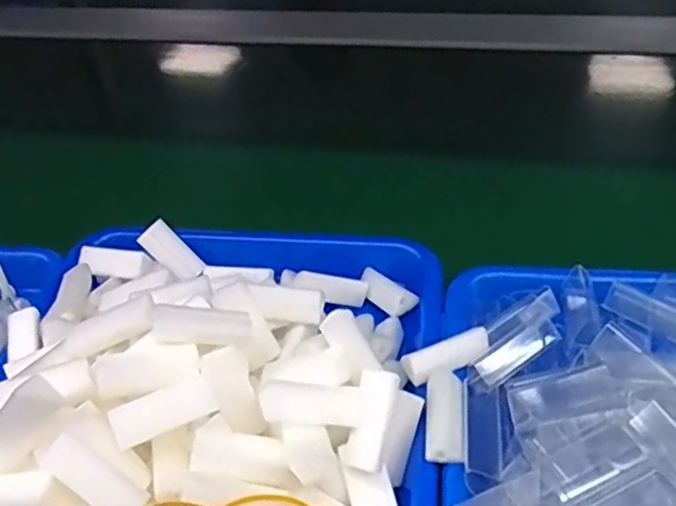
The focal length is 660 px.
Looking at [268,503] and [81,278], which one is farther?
[81,278]

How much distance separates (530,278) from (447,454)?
0.14 metres

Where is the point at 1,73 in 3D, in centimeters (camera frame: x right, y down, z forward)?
(-49.0, -26.1, 96.8)

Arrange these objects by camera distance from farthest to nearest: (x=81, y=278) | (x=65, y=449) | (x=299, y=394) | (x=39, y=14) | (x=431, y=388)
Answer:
(x=39, y=14) > (x=81, y=278) > (x=431, y=388) > (x=299, y=394) > (x=65, y=449)

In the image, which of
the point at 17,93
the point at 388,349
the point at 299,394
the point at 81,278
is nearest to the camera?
the point at 299,394

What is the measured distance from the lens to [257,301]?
359mm

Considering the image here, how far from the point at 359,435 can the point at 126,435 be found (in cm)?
10.5

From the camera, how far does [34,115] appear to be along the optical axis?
1097 millimetres

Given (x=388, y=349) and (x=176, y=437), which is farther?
(x=388, y=349)

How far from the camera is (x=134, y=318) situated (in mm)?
320

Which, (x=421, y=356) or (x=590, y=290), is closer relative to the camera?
(x=421, y=356)

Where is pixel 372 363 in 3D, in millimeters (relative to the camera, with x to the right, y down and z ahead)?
(17, 53, 321)

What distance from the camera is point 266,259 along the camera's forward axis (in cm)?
45.5

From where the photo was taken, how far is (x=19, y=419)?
27.3 centimetres

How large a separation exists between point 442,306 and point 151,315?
0.570 ft

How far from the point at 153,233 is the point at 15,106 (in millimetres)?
749

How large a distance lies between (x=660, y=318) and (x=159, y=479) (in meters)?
0.28

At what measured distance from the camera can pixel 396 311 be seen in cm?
40.5

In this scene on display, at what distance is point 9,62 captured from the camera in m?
0.95

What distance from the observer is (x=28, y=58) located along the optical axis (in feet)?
3.19

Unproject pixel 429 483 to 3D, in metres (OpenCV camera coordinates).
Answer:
(0.043, 0.109, 0.315)

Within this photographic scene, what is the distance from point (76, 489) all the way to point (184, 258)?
206 mm

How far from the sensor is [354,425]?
312 millimetres
